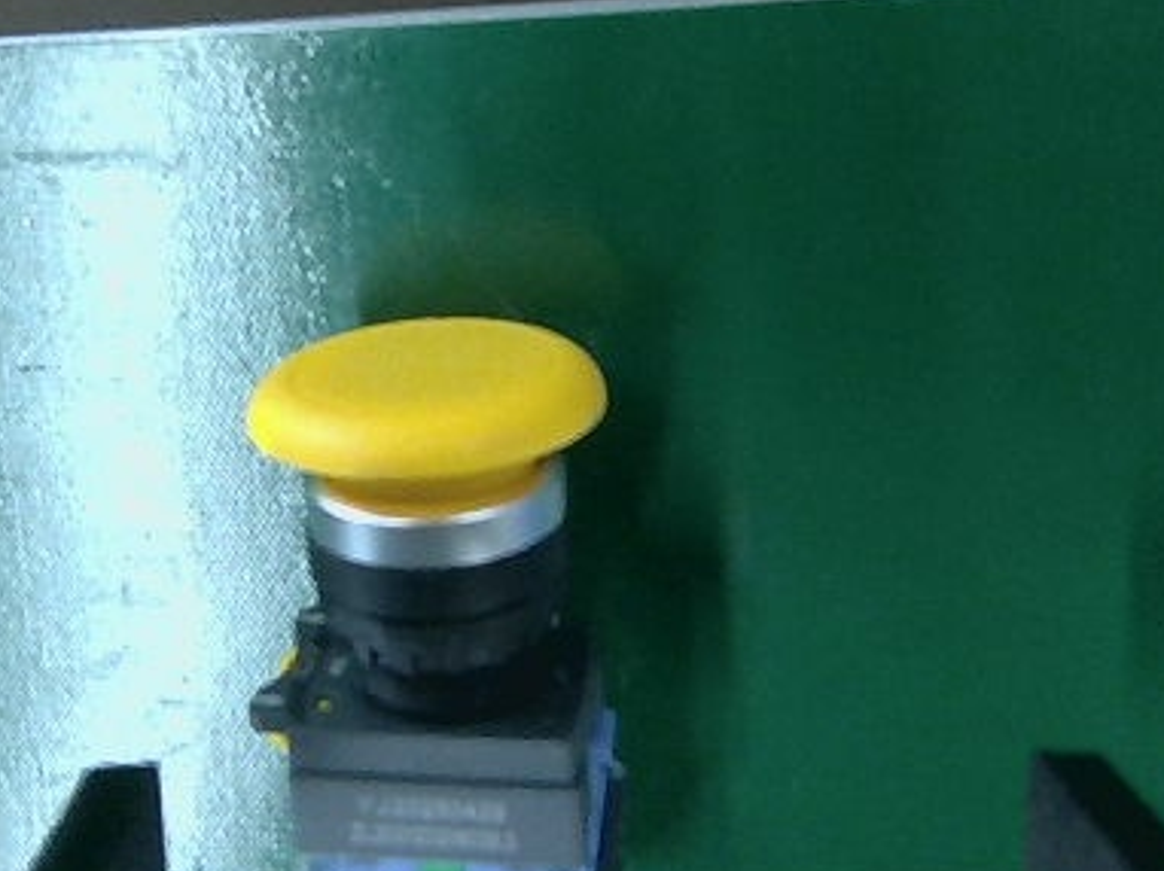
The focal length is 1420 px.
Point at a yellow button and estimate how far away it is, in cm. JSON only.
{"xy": [425, 418], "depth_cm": 14.8}
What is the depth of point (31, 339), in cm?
18.5
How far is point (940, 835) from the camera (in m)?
0.18
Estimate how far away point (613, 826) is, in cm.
16.9
